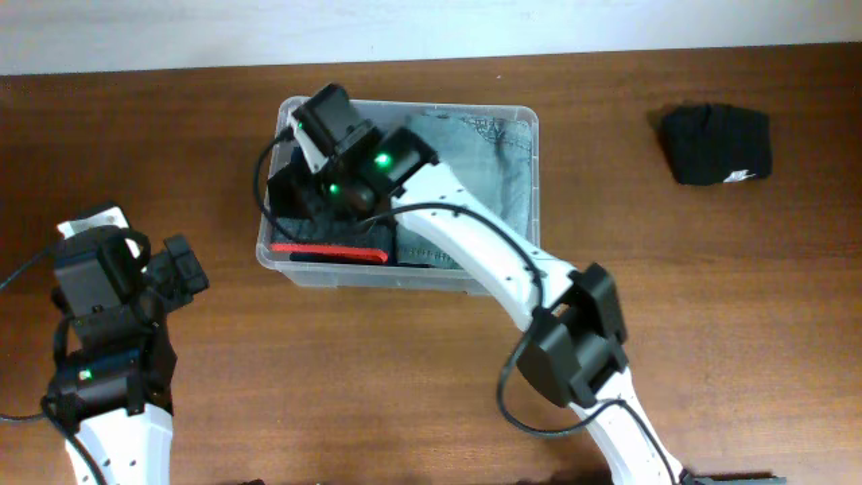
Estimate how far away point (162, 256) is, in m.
0.641
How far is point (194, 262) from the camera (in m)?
0.677
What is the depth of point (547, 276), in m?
0.526
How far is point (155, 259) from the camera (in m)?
0.639
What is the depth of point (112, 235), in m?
0.525
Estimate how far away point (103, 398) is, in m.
0.470
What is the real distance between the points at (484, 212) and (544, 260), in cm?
7.1
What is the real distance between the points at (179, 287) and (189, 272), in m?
0.025
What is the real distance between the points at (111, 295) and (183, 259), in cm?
16.2
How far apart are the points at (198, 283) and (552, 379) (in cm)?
40.2
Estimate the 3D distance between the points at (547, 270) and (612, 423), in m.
0.184
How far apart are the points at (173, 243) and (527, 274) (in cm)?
38.9
